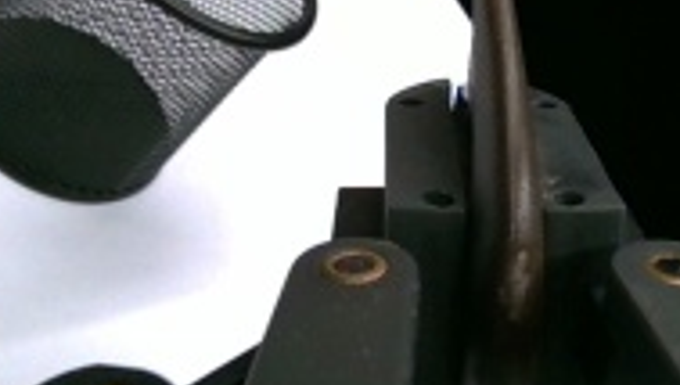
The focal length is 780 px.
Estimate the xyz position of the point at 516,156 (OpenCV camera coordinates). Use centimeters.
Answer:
(1.9, -0.4, 8.4)

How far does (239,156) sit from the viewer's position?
1.181 feet

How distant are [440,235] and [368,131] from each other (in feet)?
1.178

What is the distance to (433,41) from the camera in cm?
56.8

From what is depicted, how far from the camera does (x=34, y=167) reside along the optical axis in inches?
10.85

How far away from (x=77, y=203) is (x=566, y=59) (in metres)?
1.079

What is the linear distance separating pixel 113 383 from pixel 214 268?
0.825 feet

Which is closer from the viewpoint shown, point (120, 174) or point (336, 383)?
point (336, 383)

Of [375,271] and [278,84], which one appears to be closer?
[375,271]

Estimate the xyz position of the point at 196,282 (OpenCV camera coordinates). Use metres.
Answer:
(-0.053, 0.034, 0.305)

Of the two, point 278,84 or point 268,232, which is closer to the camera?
point 268,232

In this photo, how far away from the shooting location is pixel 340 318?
0.230 feet

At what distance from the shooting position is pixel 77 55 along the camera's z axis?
0.243 metres

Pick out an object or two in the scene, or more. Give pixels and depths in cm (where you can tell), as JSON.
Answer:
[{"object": "comb", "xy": [494, 167]}, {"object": "cup", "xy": [127, 16], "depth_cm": 22.9}]

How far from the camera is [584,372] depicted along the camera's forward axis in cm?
8.3

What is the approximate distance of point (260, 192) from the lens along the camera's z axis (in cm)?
35.6

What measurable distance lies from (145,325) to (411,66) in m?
0.297

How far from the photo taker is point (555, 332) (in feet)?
0.276
